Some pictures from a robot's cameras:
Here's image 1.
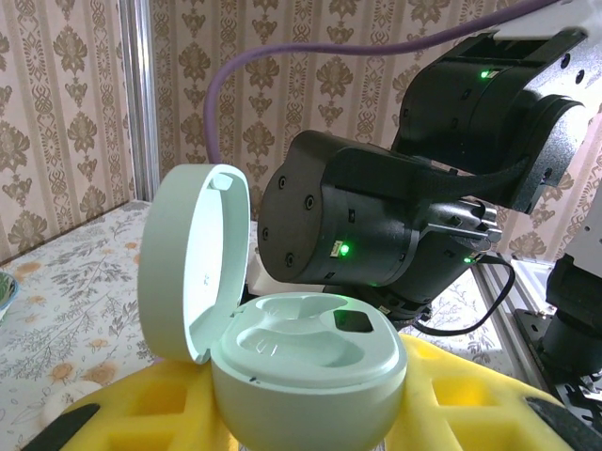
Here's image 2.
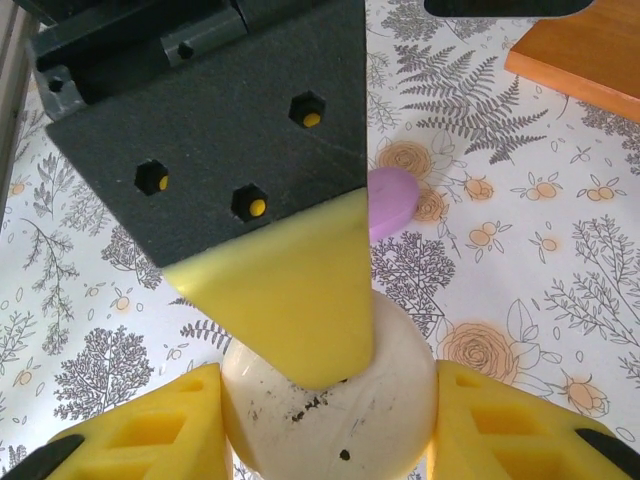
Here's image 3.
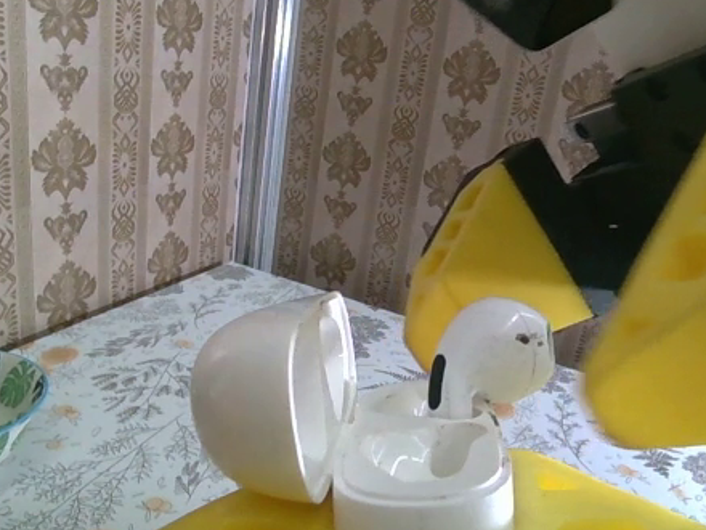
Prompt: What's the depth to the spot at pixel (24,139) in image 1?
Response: Its depth is about 54.9 centimeters.

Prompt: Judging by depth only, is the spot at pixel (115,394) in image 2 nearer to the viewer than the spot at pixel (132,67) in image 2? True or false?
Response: false

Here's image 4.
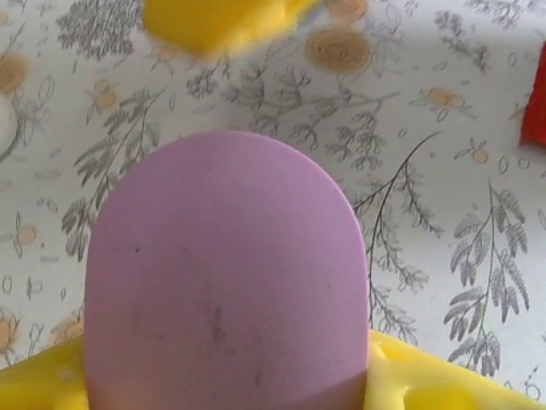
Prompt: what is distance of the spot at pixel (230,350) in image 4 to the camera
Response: The camera is 6.8 centimeters from the spot at pixel (230,350) in image 4.

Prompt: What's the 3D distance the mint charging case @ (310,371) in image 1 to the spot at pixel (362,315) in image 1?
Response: roughly 3.0 centimeters

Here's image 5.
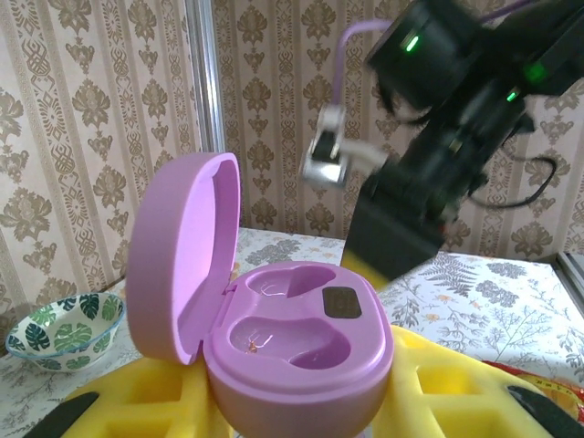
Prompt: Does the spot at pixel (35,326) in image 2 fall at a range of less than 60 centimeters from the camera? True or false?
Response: true

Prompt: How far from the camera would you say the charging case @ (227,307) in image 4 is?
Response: About 6.8 centimeters.

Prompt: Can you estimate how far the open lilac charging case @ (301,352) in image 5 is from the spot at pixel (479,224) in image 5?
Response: Roughly 72.1 centimeters in a straight line.

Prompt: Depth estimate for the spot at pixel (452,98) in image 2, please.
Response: Estimated at 31.9 centimeters.

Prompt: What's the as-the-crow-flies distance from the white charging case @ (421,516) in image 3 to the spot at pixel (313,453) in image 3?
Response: My estimate is 1.5 centimeters.

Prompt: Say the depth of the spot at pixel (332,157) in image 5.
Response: 28.0 centimeters, roughly.

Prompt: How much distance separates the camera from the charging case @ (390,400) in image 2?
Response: Approximately 7.8 centimeters.

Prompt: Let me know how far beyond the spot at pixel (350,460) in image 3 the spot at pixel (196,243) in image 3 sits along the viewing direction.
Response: Roughly 73.3 centimeters farther from the camera.

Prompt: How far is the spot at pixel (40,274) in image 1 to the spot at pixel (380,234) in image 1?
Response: 54.7 centimeters or so.

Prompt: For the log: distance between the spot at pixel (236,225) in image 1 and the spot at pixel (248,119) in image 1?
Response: approx 68.4 centimeters

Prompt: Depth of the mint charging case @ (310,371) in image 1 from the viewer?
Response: Around 6.0 centimeters.

